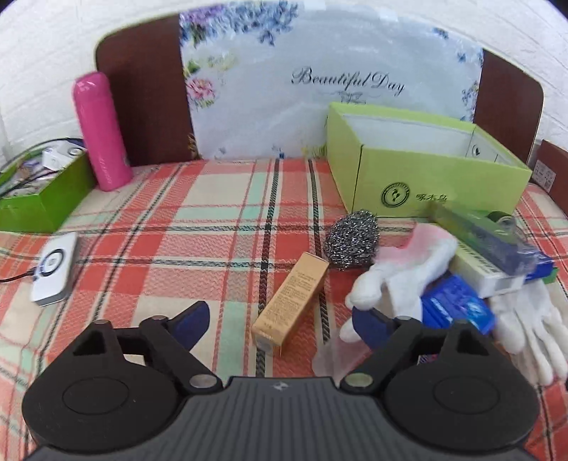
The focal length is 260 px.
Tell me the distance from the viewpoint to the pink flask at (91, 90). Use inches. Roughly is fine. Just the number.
10
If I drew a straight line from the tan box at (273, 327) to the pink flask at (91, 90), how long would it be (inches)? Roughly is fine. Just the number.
16
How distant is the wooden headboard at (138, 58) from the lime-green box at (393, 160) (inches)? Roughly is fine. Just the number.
16
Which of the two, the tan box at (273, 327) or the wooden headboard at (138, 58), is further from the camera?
wooden headboard
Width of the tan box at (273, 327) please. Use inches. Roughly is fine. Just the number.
1
